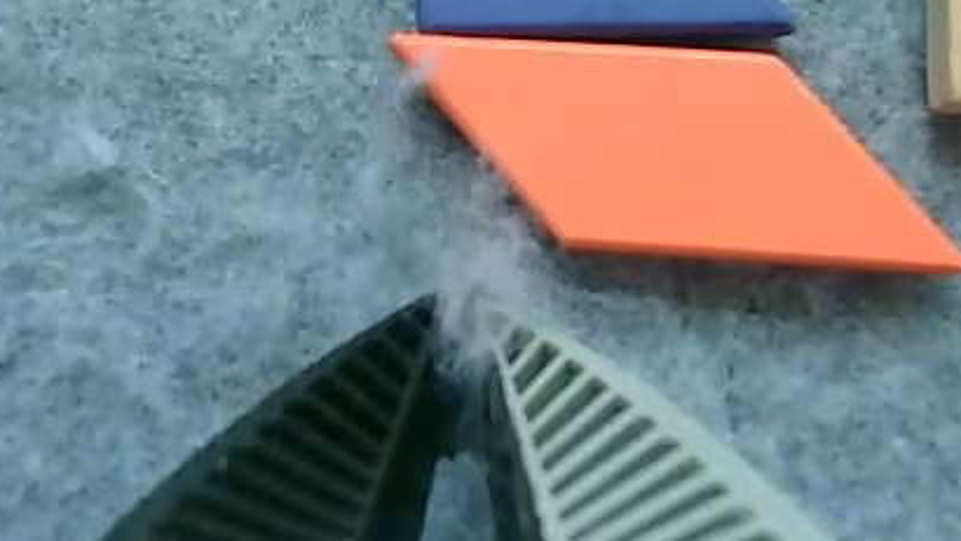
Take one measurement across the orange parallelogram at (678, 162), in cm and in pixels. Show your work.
Actual span ~ 2.5 cm
Edges: (672, 257), (686, 49)
Span in the image = sqrt((686 - 672)**2 + (257 - 49)**2) = 208 px
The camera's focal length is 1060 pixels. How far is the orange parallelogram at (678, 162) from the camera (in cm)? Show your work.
Distance = focal length * actual span / span in the image = 1060 * 2.5 / 208 = 12.7 cm
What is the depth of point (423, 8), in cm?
13.1
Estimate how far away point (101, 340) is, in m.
0.136
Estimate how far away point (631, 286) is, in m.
0.133
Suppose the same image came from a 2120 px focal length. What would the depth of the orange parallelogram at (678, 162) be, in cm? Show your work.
Distance = focal length * actual span / span in the image = 2120 * 2.5 / 208 = 25.5 cm
